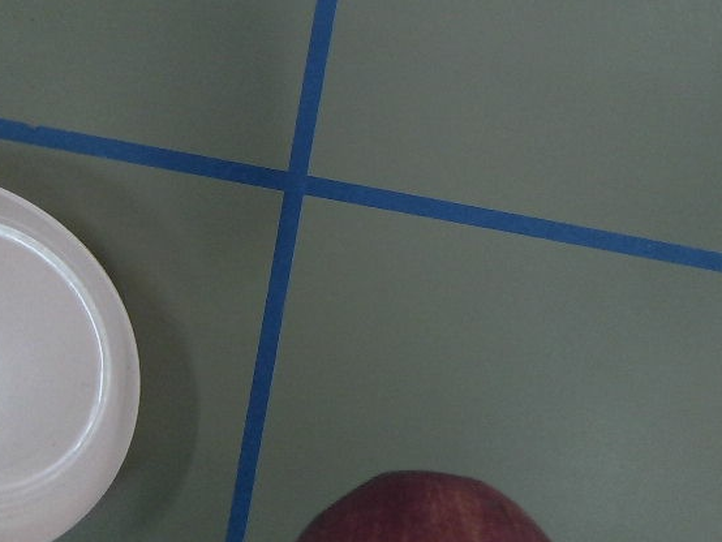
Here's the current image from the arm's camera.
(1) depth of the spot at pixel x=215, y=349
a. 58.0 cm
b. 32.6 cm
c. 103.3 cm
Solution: b. 32.6 cm
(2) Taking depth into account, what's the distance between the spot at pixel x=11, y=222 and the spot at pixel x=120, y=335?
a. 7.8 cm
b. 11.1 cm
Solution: a. 7.8 cm
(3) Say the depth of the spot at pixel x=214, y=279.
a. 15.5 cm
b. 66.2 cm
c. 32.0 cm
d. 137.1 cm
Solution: c. 32.0 cm
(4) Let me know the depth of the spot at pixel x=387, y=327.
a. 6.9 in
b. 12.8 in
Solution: b. 12.8 in
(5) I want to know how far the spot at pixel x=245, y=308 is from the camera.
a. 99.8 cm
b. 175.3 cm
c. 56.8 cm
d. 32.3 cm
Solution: d. 32.3 cm
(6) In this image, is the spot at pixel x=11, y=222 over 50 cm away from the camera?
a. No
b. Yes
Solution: a. No
